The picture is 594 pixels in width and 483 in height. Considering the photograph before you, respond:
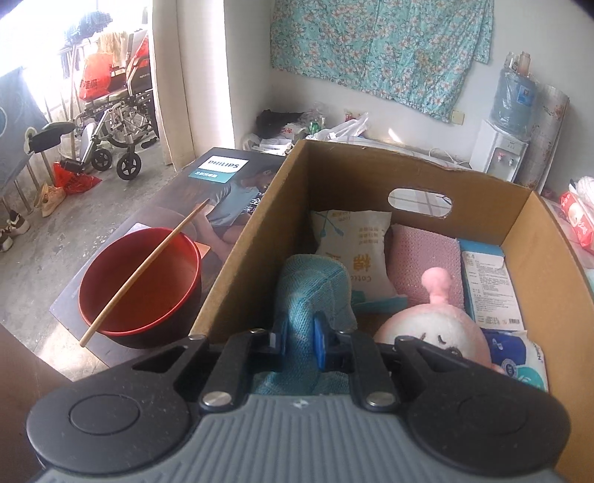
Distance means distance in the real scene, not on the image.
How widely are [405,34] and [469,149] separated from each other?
85.9 centimetres

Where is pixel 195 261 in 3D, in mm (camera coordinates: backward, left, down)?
(-291, 117, 7)

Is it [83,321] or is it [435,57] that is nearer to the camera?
[83,321]

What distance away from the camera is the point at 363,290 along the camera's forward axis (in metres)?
0.224

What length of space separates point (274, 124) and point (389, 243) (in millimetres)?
1538

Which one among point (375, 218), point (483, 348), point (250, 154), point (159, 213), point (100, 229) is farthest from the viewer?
point (100, 229)

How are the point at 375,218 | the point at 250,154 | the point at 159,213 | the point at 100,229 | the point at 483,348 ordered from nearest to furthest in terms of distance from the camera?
the point at 483,348 < the point at 375,218 < the point at 159,213 < the point at 250,154 < the point at 100,229

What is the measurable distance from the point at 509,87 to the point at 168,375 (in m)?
1.794

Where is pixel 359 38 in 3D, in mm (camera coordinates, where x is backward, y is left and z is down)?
(-1234, -345, -1280)

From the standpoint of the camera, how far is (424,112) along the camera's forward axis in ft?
4.739

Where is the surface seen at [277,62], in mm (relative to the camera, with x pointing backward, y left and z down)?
(-1454, 150, -1237)

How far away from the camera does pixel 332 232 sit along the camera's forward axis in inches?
10.43

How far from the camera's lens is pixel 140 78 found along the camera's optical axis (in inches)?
53.78

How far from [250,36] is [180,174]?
1.206 m

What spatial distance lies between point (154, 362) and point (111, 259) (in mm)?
272

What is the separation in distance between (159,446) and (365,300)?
19.6 centimetres

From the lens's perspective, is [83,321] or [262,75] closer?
[83,321]

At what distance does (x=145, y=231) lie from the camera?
298 millimetres

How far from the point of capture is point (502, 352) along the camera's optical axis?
0.170 meters

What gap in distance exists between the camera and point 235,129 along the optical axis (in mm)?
1383

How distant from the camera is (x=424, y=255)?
0.261 metres

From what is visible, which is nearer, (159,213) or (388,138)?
(159,213)

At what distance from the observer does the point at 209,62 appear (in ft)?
3.561
